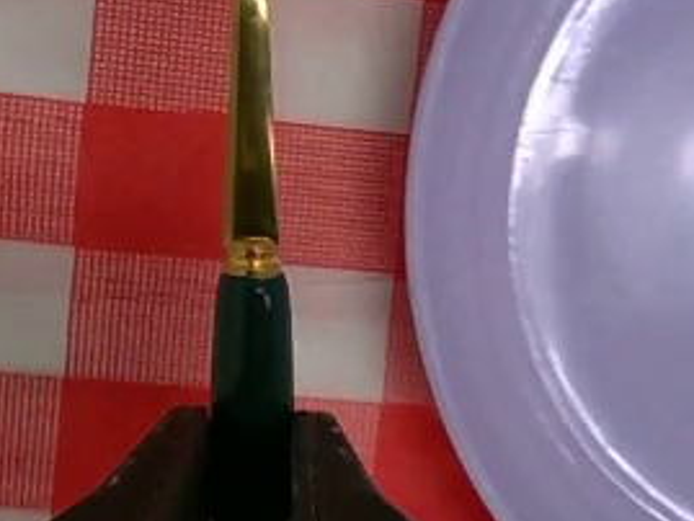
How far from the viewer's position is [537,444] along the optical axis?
20.0cm

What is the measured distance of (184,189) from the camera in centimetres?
19.8

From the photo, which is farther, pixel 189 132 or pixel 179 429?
pixel 189 132

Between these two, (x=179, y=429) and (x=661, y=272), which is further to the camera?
(x=661, y=272)

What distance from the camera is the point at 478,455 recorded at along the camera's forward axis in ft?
0.615

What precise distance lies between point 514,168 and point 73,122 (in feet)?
0.280

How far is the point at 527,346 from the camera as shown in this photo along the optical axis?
20.2cm

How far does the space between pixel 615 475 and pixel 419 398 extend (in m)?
0.043

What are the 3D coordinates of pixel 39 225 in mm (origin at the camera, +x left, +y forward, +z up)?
(60, 194, 7)

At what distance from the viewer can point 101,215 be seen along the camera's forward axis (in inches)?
7.72

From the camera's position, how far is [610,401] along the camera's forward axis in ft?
0.673

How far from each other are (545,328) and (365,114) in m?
0.056

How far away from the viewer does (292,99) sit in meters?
0.201

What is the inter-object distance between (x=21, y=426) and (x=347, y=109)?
0.297ft

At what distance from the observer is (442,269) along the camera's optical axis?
7.39 inches

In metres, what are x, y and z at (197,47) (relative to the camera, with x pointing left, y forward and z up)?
(0.029, 0.197, 0.041)

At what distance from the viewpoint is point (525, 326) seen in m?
0.202

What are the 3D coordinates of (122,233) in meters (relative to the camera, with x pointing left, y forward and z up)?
(0.044, 0.197, 0.005)

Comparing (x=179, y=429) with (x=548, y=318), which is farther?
(x=548, y=318)

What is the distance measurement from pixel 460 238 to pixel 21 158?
0.278 feet
